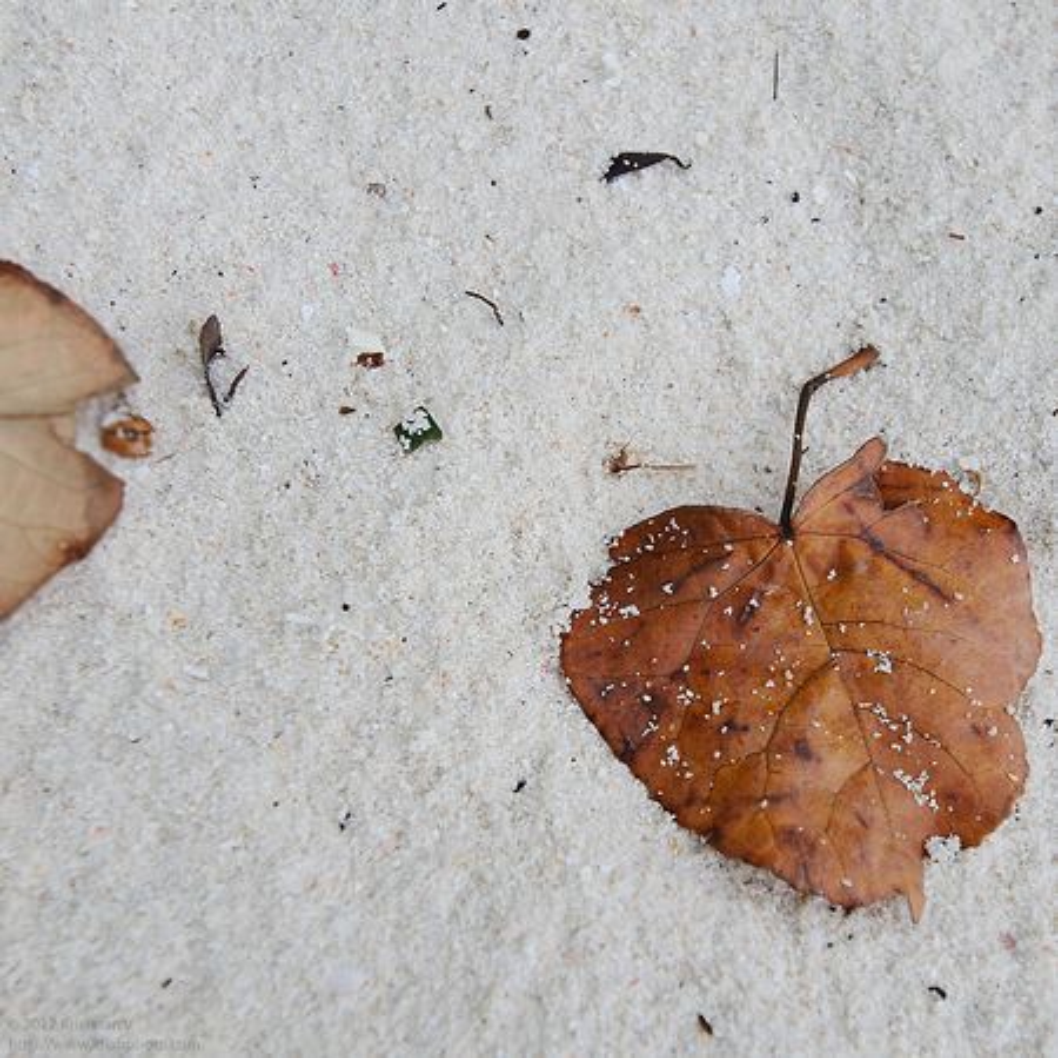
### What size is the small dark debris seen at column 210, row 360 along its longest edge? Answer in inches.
0.7 inches

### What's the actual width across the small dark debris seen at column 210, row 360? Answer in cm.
0.8 centimetres

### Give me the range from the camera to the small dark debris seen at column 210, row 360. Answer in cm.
35.0 centimetres

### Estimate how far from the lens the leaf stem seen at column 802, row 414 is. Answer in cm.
34.0 centimetres

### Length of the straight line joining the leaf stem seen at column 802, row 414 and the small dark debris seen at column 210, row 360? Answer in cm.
11.1 centimetres

